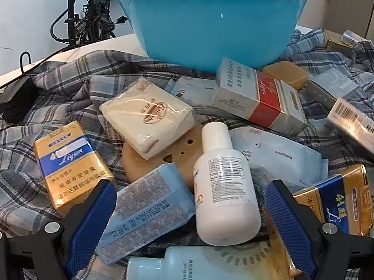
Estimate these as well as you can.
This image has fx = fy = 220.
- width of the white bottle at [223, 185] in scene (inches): 1.4
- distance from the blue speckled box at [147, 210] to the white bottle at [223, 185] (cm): 5.1
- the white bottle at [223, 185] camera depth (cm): 12.5
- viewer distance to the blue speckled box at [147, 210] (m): 0.133
